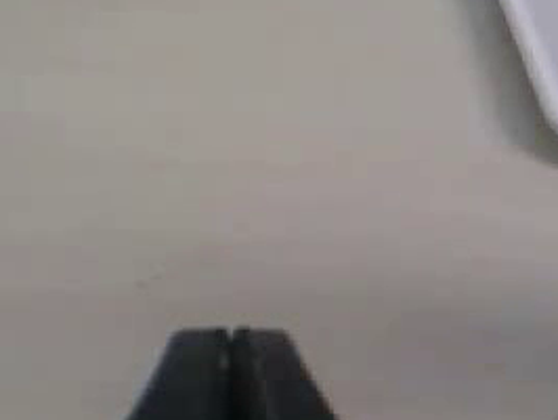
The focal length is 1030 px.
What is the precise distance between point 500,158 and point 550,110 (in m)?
0.05

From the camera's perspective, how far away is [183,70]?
0.50 m

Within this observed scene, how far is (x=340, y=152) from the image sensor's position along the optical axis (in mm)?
461

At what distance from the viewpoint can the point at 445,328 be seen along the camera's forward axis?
1.255 ft

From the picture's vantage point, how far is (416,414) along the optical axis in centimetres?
35.0

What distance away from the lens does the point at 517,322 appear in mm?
389

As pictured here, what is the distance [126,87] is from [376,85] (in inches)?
4.81

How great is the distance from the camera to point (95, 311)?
1.213ft

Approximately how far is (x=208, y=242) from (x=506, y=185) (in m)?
0.14

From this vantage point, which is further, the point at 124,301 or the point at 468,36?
the point at 468,36

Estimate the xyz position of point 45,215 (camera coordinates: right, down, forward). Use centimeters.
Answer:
(-9.3, 0.2, 40.8)

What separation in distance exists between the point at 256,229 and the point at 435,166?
0.09 m

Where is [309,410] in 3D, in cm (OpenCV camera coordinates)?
(0.3, 1.8, 9.5)

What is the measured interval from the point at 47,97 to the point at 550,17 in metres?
0.29

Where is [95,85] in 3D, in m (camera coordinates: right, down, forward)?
(-0.087, -0.059, 0.482)

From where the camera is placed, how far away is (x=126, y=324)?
0.37m

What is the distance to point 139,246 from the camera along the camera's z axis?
398 millimetres

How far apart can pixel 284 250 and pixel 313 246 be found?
12 millimetres

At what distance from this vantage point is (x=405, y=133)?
18.78 inches

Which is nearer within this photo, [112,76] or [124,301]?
[124,301]
